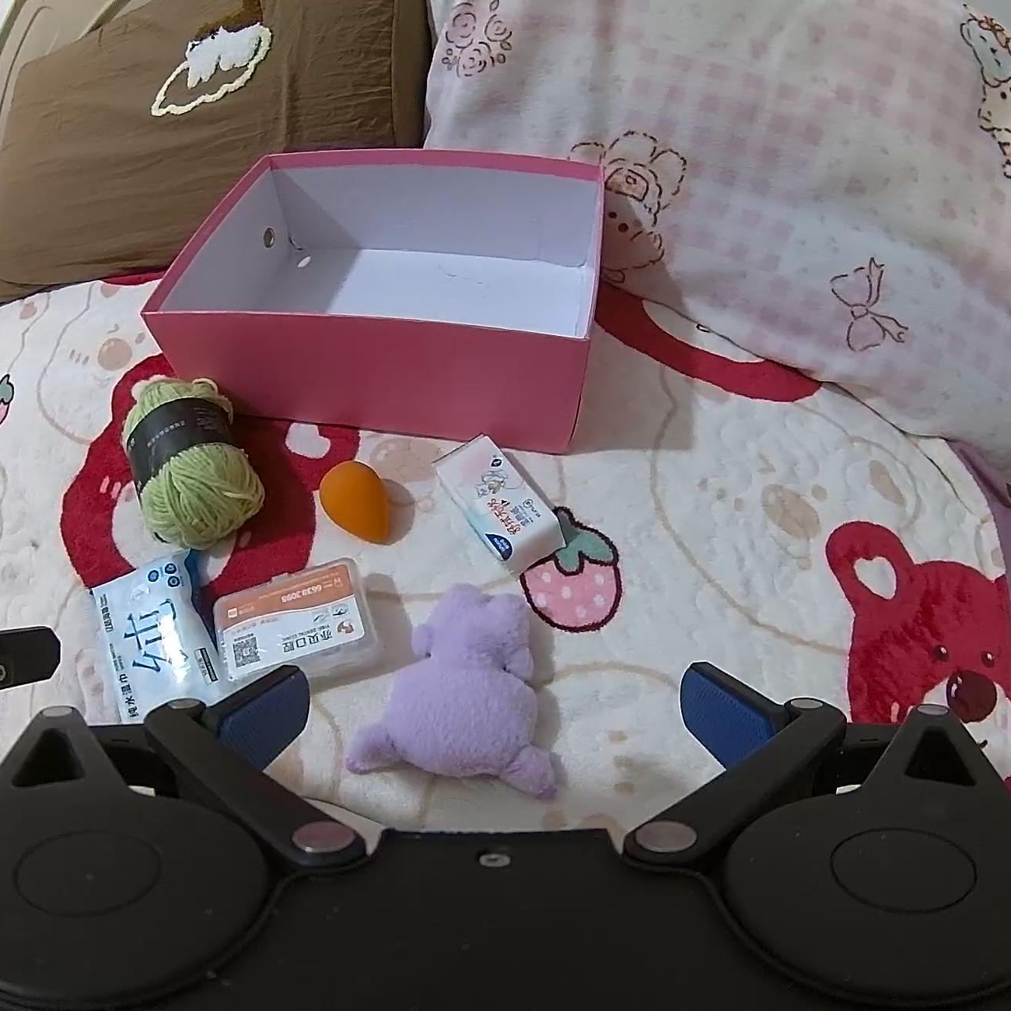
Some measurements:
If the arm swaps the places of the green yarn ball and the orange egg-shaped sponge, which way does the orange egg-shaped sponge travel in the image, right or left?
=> left
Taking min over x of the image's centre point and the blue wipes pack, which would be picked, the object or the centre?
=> the object
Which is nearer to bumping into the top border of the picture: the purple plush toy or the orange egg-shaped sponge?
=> the orange egg-shaped sponge
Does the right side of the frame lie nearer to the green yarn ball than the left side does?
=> no
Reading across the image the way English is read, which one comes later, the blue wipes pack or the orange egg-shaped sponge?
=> the orange egg-shaped sponge
